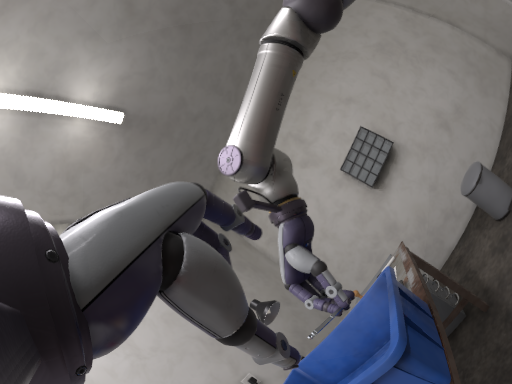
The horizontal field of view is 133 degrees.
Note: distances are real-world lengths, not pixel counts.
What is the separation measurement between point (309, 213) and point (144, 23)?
2.008m

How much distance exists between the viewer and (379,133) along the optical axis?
5.325 ft

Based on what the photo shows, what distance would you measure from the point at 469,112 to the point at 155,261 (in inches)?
89.64

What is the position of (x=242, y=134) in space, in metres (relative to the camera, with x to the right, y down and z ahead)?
(-0.019, -0.079, 0.295)

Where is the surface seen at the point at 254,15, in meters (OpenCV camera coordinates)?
(-0.014, -1.647, 1.594)

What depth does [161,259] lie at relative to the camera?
0.226 ft

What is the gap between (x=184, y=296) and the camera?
0.073 metres

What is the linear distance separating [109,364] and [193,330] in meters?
0.529

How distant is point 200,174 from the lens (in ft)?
7.357

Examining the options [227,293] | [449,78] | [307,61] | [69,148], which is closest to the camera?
[227,293]

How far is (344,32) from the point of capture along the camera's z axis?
66.33 inches

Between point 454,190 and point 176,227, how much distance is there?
2061 mm

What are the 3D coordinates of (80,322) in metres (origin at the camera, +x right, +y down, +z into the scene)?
(-0.044, 0.032, 0.035)

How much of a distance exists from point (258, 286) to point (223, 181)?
48.73 inches

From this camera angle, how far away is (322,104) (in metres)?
1.866

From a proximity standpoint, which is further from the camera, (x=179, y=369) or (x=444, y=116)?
(x=444, y=116)

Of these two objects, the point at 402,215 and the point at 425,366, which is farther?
the point at 402,215

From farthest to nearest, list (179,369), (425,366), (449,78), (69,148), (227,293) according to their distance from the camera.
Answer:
(449,78)
(69,148)
(179,369)
(425,366)
(227,293)

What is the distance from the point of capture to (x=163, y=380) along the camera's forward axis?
683mm

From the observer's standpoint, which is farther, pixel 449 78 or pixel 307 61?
pixel 307 61

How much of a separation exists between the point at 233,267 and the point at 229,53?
187.3cm

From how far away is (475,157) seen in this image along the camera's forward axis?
1.170 metres

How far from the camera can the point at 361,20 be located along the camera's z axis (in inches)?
62.04
